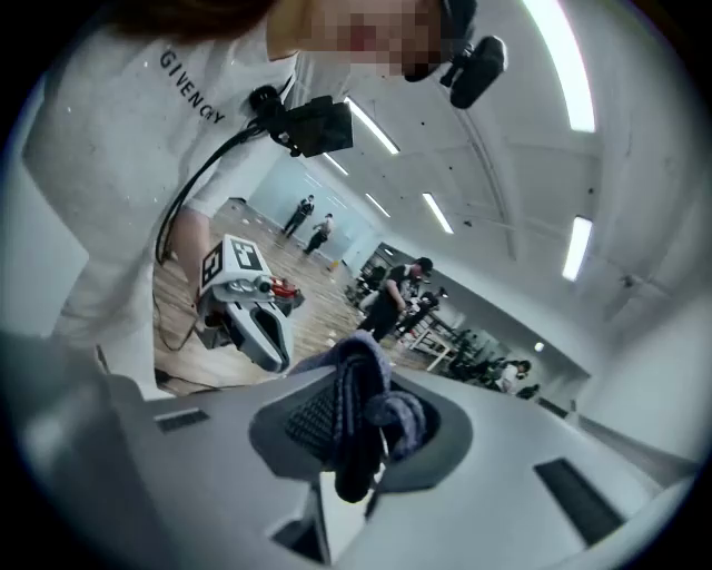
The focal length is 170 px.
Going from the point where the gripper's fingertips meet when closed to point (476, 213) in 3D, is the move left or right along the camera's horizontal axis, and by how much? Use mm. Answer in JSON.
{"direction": "right", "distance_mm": 2814}

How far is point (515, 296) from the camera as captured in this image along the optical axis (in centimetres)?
301.1

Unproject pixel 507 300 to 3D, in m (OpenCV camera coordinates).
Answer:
(3.396, 0.375, 3.128)

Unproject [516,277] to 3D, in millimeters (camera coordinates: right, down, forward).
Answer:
(3688, -141, 3113)

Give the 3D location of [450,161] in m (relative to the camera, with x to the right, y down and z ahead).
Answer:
(1.790, -2.435, 2.687)

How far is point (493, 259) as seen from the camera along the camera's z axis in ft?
12.063

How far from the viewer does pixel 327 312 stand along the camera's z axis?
9.265 ft

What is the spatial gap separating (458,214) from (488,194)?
1233mm

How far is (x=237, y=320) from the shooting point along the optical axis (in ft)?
0.532

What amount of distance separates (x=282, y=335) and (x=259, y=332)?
0.030m

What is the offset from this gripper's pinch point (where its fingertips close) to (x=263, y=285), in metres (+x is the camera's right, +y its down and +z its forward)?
(-0.134, -0.050, 0.117)

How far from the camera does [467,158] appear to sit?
228.8 cm

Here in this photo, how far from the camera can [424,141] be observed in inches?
104.20

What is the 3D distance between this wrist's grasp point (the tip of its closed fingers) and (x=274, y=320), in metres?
0.150

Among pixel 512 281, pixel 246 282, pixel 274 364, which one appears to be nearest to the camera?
pixel 274 364

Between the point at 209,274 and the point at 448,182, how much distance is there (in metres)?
4.433

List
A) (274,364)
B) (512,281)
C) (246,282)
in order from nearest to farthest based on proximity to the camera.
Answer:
1. (274,364)
2. (246,282)
3. (512,281)

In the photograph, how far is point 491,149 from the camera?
5.513 feet

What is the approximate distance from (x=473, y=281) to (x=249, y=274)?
15.874ft

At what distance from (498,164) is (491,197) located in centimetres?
104.6

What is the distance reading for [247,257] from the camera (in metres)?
0.215

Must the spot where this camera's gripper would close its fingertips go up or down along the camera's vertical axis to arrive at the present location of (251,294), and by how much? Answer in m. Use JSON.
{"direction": "up", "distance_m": 0.038}

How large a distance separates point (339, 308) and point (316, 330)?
1252mm

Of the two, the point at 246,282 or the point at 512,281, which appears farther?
the point at 512,281

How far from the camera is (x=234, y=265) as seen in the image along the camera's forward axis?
0.183 metres

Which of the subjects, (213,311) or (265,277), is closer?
(213,311)

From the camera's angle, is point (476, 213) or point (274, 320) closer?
point (274, 320)
